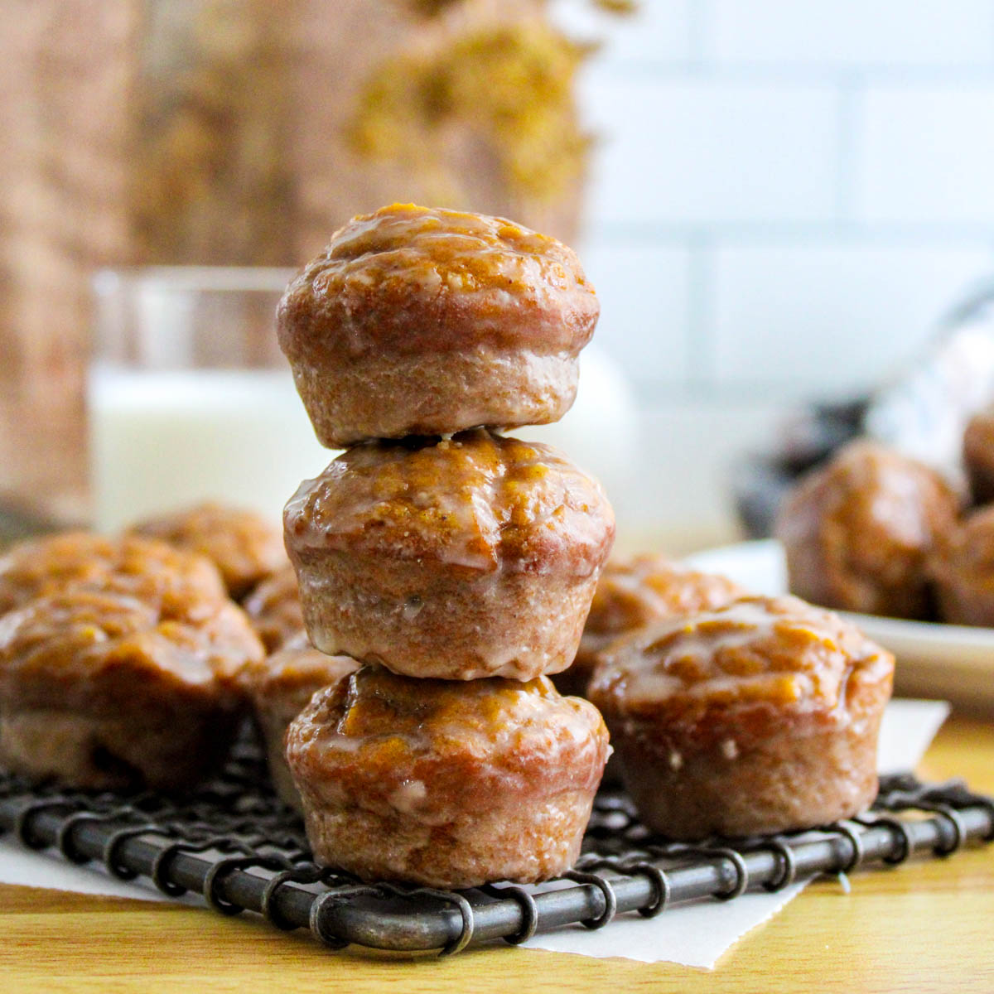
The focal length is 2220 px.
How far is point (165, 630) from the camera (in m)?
0.412
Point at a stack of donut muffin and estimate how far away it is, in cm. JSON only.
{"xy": [442, 547], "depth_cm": 33.4}
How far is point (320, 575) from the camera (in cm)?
34.5
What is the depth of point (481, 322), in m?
0.334
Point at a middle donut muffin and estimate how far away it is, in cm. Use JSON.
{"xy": [451, 555], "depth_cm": 33.4}
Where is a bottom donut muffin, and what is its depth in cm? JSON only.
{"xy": [447, 776], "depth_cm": 33.9}
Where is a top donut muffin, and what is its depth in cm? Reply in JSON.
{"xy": [436, 326], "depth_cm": 33.4}
